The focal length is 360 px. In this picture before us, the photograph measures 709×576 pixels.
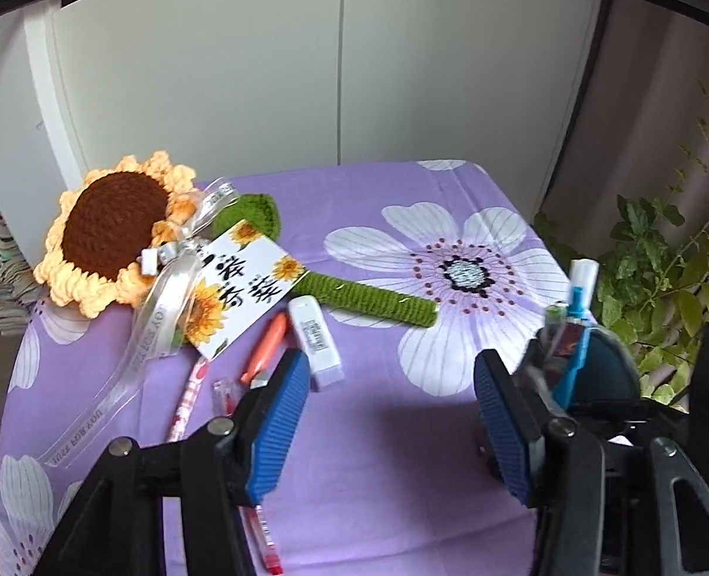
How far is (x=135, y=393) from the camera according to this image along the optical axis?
9.40 inches

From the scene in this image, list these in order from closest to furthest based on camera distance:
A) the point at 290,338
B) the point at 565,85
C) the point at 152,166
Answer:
the point at 290,338 < the point at 152,166 < the point at 565,85

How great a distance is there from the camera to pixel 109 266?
0.273m

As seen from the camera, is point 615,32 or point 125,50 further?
point 615,32

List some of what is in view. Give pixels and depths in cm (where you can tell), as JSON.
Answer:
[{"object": "pink checked pen", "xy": [186, 398], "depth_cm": 23.3}, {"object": "red pen", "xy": [262, 528], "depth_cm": 18.0}, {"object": "green stem", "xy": [371, 295], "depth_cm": 28.2}, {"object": "orange pen", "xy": [265, 348], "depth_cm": 26.1}, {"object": "leafy plant", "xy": [678, 269]}, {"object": "holder", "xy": [601, 375], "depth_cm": 16.0}]

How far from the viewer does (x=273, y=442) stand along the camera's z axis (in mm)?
86

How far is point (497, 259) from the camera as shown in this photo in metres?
0.339

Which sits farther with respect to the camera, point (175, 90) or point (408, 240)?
point (175, 90)

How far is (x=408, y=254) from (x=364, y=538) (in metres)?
0.248

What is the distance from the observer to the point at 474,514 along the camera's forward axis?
18.6cm

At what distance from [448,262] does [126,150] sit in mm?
603

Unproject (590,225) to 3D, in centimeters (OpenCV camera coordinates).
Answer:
(56.7, -14.6, 72.8)

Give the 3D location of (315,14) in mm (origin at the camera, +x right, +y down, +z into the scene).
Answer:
(-75, -422, 444)

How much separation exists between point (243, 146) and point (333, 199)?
31.0 centimetres

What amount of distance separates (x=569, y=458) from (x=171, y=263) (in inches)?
10.63

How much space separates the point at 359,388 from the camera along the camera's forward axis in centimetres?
25.2

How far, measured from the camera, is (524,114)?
2.103 feet

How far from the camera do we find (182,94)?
49.7 cm
